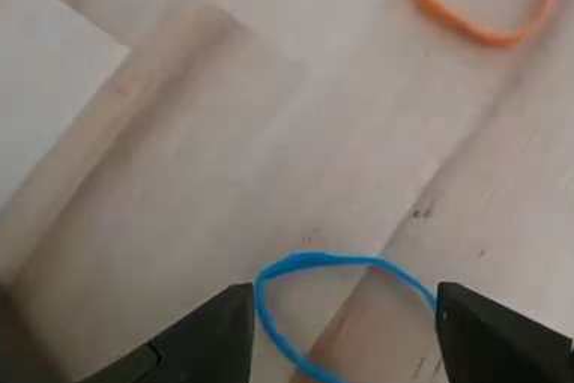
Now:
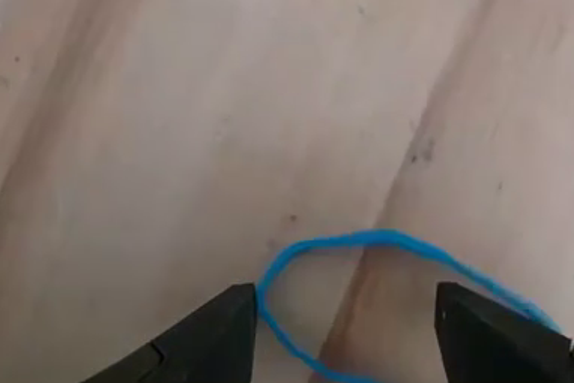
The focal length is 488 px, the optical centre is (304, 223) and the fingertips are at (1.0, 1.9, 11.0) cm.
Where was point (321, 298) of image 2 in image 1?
[318, 305]
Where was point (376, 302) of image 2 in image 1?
[364, 318]
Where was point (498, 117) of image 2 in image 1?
[489, 197]
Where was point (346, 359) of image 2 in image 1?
[330, 362]
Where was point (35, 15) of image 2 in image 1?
[157, 50]
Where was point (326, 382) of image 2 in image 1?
[308, 380]
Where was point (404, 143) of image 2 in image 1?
[410, 200]
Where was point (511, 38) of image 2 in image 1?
[509, 139]
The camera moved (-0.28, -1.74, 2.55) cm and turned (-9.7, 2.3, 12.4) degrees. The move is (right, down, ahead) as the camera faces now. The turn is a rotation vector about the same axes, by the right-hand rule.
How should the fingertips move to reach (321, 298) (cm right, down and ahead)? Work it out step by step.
In image 1: (318, 305)
Lens distortion: small
Without the rotation = (318, 305) rotated by (9.7, -2.3, -12.4) degrees = (307, 219)
Shift in y = 219 - 298 = -79 px
Pixels from centre = 219 - 223 = -4 px
Depth = (focal length * move down - pixels from centre * move ahead) / shift = (488 * (-1.74) - (-4) * 2.55) / (-79) = (-849.12 - (-10.2)) / (-79) = -838.92 / (-79) = 10.6 cm
Right of the camera = (x - centre x) * depth / focal length = (321 - 304) * 10.6 / 488 = 0.4 cm
Down from the camera = (y - centre y) * depth / focal length = (298 - 223) * 10.6 / 488 = 1.6 cm
Offset = (right, down, depth) - fingertips = (0.4, 1.6, 10.6) - (1.0, 1.9, 11.0) = (-0.6, -0.3, -0.4) cm
Between the fingers? yes
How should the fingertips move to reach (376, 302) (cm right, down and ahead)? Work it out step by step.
In image 1: (364, 318)
Lens distortion: small
Without the rotation = (364, 318) rotated by (9.7, -2.3, -12.4) degrees = (353, 222)
Shift in y = 222 - 302 = -80 px
Pixels from centre = 222 - 223 = -1 px
Depth = (focal length * move down - pixels from centre * move ahead) / shift = (488 * (-1.74) - (-1) * 2.55) / (-80) = (-849.12 - (-2.55)) / (-80) = -846.57 / (-80) = 10.6 cm
Right of the camera = (x - centre x) * depth / focal length = (376 - 304) * 10.6 / 488 = 1.6 cm
Down from the camera = (y - centre y) * depth / focal length = (302 - 223) * 10.6 / 488 = 1.7 cm
Offset = (right, down, depth) - fingertips = (1.6, 1.7, 10.6) - (1.0, 1.9, 11.0) = (0.6, -0.2, -0.4) cm
Between the fingers? yes
